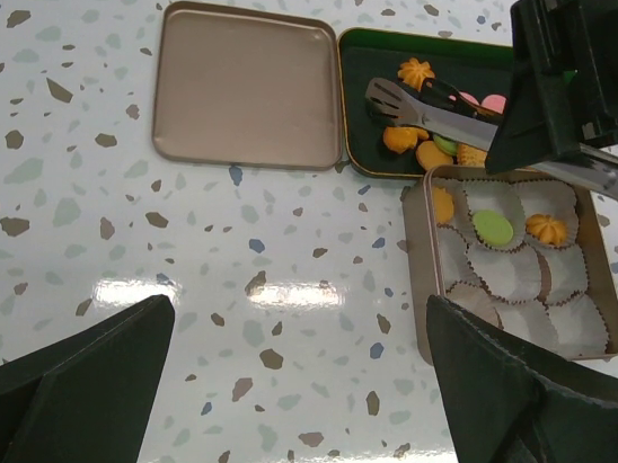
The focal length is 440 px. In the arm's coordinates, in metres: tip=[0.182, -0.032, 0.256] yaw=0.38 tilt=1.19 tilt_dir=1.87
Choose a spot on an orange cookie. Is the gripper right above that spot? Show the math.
Orange cookie: at (429, 153)
Spot straight below the gripper: (249, 351)
Offset right in the image ~ 0.177 m
Offset up in the image ~ 0.206 m
Image right, in the arm's axes = (cos(yaw), sin(yaw)) = (cos(0.38), sin(0.38)) = (0.929, 0.371)
Image up, in the arm's axes = (-sin(yaw), cos(yaw)) = (-0.371, 0.929)
Move = offset right * image right + offset up * image up = 0.177 * (0.929, 0.371) + 0.206 * (-0.371, 0.929) = (0.088, 0.257) m
New position = tip + move = (0.182, -0.032) + (0.088, 0.257) = (0.270, 0.225) m
Distance to move = sqrt(0.088**2 + 0.257**2) = 0.272 m
Lined up (within 0.02 m)? 0.272 >= 0.02, so no
